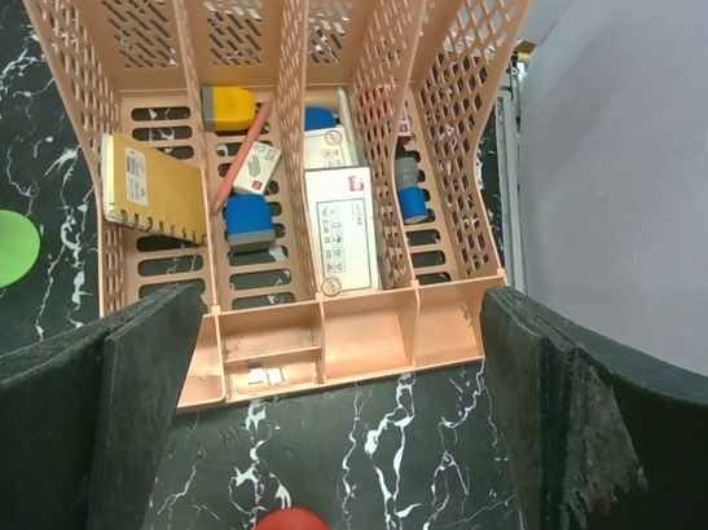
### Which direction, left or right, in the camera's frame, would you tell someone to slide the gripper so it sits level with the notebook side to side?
Left

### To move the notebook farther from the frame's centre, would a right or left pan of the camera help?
Right

